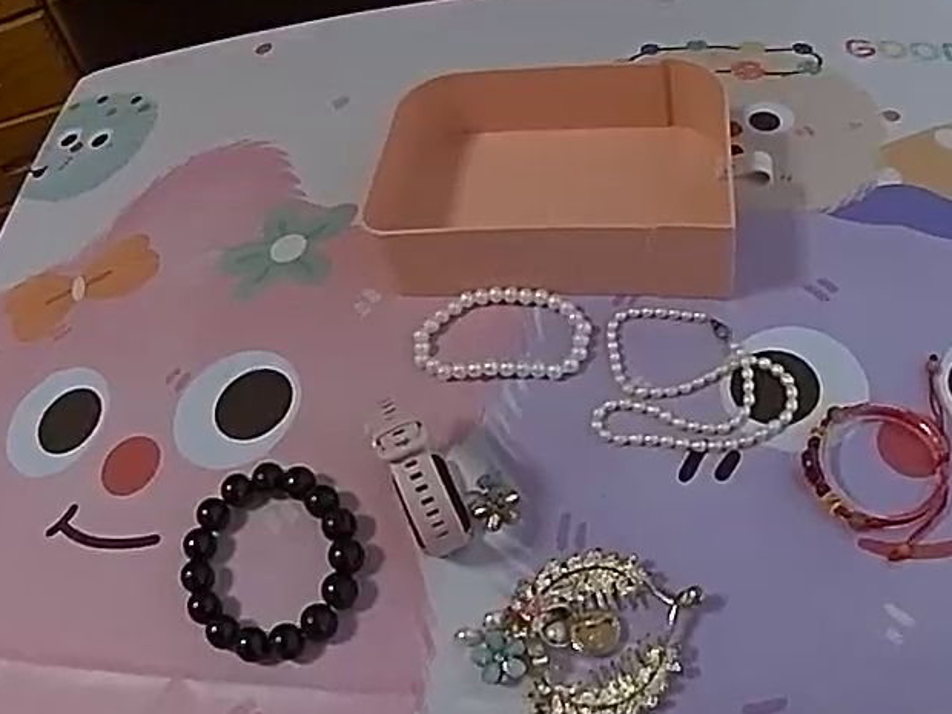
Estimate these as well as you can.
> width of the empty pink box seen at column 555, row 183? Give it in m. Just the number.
0.19
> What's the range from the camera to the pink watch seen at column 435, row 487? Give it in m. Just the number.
0.40
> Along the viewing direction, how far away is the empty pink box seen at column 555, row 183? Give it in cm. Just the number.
49
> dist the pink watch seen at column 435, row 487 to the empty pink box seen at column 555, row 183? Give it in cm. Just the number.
19
